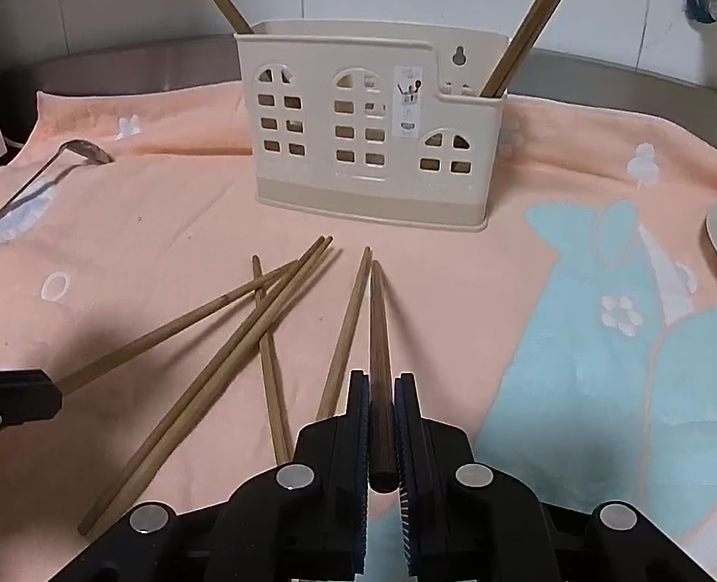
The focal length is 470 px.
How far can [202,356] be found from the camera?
262mm

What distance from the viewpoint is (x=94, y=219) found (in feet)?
1.205

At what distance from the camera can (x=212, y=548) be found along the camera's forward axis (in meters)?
0.063

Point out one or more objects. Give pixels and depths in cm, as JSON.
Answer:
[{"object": "peach towel", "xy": [529, 436], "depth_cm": 22.0}]

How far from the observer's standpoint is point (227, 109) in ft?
1.396

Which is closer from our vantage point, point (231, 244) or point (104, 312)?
point (104, 312)

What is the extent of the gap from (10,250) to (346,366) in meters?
0.320

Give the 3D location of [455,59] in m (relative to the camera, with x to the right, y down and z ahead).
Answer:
(0.072, -0.173, 0.316)

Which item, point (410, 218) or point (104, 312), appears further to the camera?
point (410, 218)

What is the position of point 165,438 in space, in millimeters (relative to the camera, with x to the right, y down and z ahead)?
(-98, 76, 217)

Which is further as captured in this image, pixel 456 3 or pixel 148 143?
pixel 148 143

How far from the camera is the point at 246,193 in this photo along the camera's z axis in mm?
395

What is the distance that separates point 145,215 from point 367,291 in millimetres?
211

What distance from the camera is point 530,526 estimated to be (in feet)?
0.219

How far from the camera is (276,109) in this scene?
323 millimetres

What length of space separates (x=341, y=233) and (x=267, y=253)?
0.058 meters

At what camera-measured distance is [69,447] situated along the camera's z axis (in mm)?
212

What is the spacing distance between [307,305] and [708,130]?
0.415 meters
